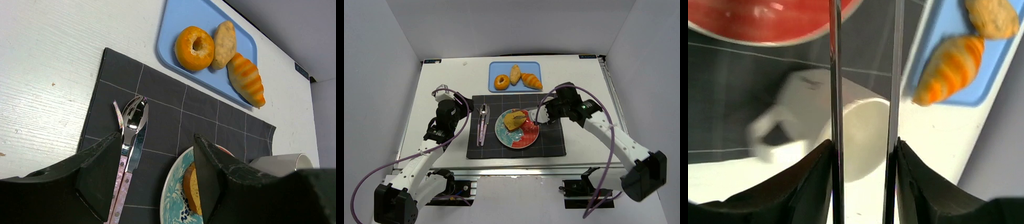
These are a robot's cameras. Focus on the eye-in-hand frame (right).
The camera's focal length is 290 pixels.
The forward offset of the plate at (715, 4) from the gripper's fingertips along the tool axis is 0.12 meters.
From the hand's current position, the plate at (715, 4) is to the left.
